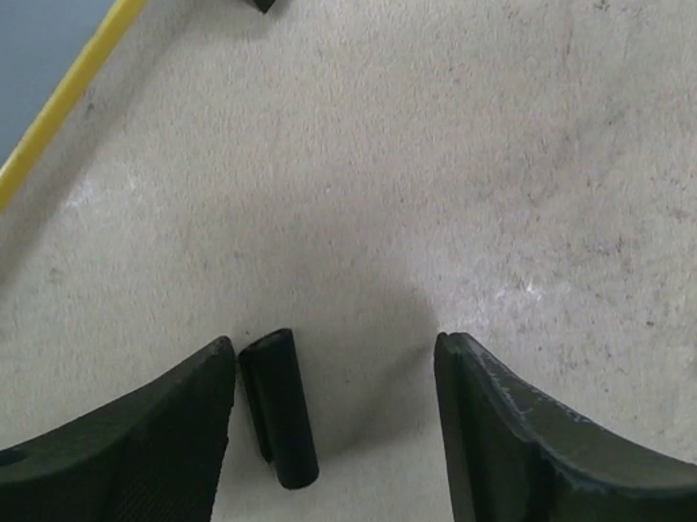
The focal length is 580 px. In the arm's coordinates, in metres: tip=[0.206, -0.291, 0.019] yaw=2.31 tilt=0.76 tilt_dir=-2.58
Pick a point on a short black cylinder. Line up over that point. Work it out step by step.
Short black cylinder: pixel (279, 407)
Where the gripper would land: (340, 334)
Gap right in the picture: about -0.016 m
Gap up in the picture: about -0.018 m
Picture right, in the arm's axes = (cos(yaw), sin(yaw)) = (cos(2.31), sin(2.31)) = (-0.674, 0.739)
Picture up, in the arm's axes = (-sin(yaw), cos(yaw)) = (-0.739, -0.674)
Move = gap right * picture right + gap up * picture up = -0.016 * (-0.674, 0.739) + (-0.018) * (-0.739, -0.674) = (0.024, 0.000) m
Goal = tip + move = (0.206, -0.291) + (0.024, 0.000) = (0.230, -0.291) m
Length of the move = sqrt(0.024^2 + 0.000^2) = 0.024 m
Lined up before moving (within 0.02 m)? 0.024 >= 0.02, so no
